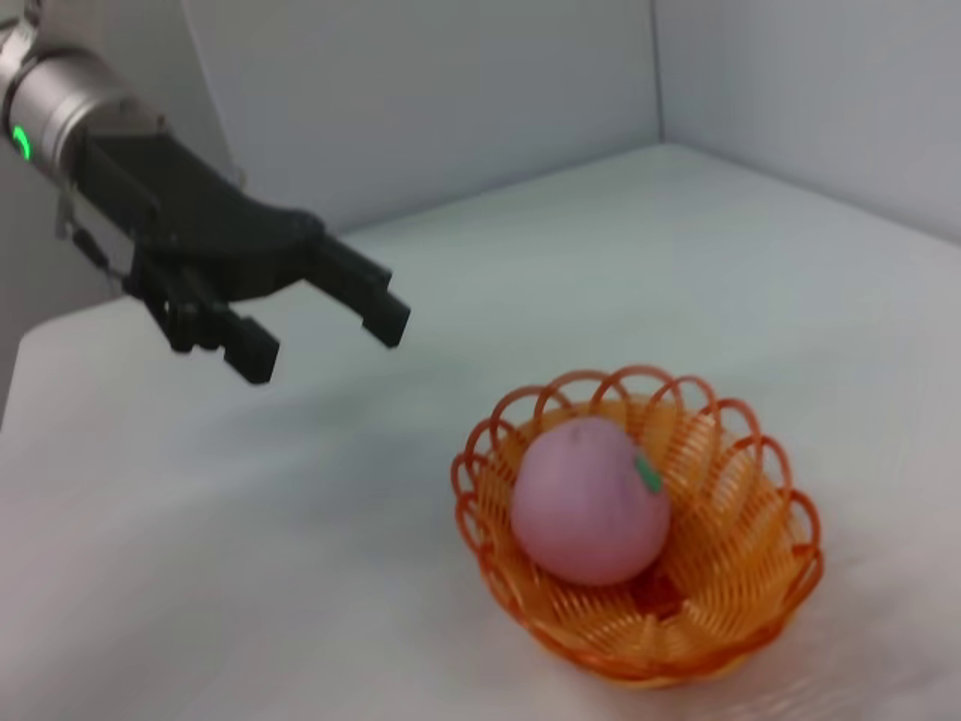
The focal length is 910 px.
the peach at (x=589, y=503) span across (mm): 60
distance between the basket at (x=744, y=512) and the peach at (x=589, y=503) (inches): 2.6
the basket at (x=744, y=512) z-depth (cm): 35.7
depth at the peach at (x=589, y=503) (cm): 33.5
